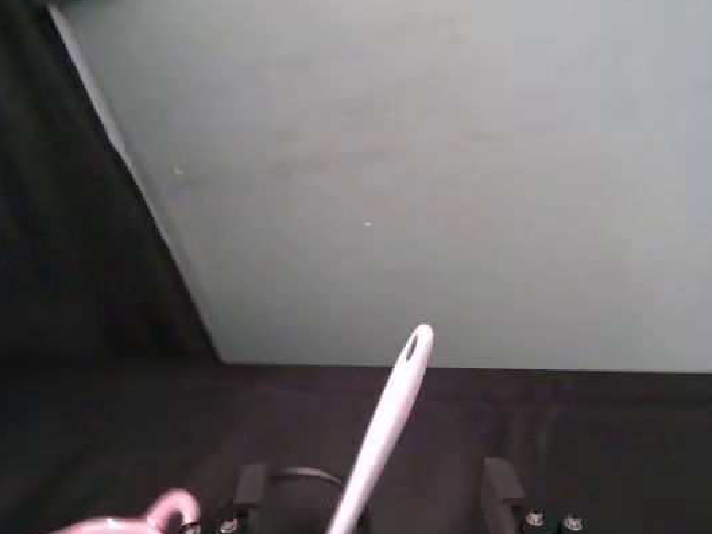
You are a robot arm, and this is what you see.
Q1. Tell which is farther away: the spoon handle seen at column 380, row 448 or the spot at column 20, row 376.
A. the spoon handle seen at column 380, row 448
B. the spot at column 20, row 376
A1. B

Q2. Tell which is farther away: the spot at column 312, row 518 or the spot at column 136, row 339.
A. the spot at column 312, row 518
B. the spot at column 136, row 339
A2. B

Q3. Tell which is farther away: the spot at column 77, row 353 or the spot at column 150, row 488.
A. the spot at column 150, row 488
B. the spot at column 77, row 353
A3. B

